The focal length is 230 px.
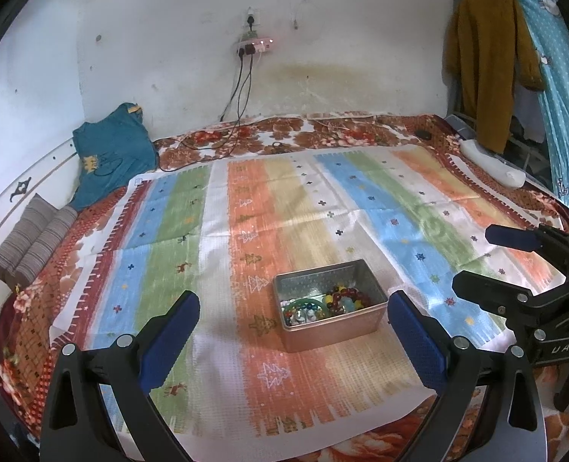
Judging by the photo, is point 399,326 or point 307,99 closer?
point 399,326

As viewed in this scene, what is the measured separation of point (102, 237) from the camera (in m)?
0.513

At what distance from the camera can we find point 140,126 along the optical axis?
92.2 cm

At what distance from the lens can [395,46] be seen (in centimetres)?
84.5

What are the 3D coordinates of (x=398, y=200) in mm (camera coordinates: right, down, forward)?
(313, -84, 584)

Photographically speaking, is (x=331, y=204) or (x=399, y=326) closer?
(x=399, y=326)

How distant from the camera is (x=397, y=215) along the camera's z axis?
52.6cm

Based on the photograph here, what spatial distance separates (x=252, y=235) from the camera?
0.497 m

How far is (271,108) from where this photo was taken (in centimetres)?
103.5

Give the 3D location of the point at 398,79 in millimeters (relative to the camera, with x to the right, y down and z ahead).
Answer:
(617, -835, 972)

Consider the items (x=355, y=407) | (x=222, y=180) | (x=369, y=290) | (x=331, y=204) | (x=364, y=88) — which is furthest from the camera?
(x=364, y=88)

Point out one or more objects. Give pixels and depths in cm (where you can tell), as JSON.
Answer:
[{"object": "striped cloth", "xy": [250, 376], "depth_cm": 25.9}, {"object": "open tin box", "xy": [331, 332], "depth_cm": 27.6}, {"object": "jewelry", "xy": [327, 303], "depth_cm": 33.9}, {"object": "green bangle", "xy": [301, 305]}]

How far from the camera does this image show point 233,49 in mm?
818

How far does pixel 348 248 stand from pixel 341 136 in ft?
2.282

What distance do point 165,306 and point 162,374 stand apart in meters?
0.332

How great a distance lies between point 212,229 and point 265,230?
0.123 metres

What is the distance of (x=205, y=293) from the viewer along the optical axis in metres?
0.374

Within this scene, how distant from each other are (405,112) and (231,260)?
1276 millimetres
